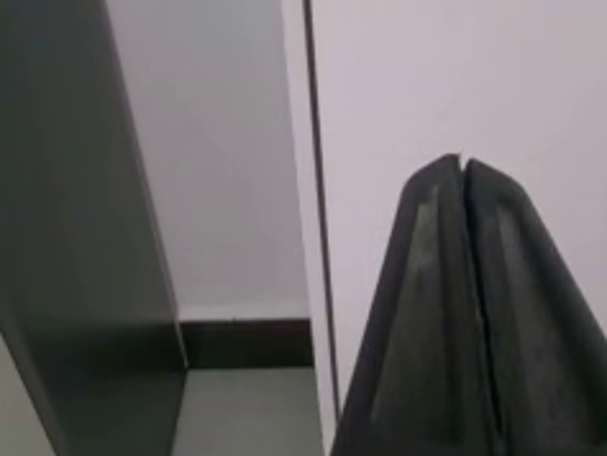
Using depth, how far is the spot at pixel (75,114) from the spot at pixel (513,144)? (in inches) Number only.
11.9
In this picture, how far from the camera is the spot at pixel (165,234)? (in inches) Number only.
29.4
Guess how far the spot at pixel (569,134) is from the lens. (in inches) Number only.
14.0
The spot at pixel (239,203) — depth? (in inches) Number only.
28.1
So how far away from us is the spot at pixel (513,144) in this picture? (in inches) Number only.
14.1
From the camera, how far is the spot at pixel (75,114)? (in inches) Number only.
21.6
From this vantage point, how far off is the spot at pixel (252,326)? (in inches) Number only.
31.9
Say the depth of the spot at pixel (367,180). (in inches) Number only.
14.7
